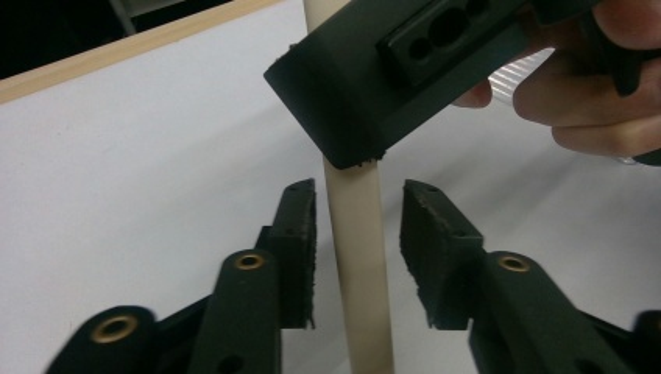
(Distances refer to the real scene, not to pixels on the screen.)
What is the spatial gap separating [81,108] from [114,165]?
8.9 cm

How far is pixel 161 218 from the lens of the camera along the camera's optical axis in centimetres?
21.0

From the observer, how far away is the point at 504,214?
199 mm

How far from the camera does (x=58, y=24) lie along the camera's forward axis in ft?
3.463

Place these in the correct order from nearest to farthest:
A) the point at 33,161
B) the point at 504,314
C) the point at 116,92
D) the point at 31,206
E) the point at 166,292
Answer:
the point at 504,314 → the point at 166,292 → the point at 31,206 → the point at 33,161 → the point at 116,92

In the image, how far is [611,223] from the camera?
19.1cm

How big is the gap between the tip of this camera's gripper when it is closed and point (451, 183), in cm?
12.2

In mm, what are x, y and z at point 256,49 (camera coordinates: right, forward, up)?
(-72, 329, 135)

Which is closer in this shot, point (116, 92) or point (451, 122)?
point (451, 122)

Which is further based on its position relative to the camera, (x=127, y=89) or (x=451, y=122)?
(x=127, y=89)

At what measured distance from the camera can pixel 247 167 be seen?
233mm

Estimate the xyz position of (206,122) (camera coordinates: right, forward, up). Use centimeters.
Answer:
(-9.7, 26.4, 5.1)

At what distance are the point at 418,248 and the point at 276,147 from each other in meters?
0.170

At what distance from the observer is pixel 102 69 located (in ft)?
1.054

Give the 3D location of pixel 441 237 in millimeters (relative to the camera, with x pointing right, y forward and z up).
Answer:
(26, 78, -12)

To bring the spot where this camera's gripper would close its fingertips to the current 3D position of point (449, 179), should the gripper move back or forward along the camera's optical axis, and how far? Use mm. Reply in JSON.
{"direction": "forward", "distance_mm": 103}

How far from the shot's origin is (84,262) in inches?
7.61

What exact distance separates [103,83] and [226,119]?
0.138 m

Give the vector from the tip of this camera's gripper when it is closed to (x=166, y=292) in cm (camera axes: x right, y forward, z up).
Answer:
(-9.8, 6.7, -4.9)

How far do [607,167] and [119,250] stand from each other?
1.006ft

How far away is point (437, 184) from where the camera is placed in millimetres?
215

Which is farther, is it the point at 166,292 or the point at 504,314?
the point at 166,292

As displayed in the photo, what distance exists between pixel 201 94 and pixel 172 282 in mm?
169

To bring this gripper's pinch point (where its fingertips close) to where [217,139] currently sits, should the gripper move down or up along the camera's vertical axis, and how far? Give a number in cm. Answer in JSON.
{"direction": "up", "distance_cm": 4.3}

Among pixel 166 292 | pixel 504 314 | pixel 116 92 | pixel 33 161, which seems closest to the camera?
pixel 504 314

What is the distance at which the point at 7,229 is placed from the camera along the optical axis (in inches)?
8.29

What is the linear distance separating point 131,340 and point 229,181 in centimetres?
17.7
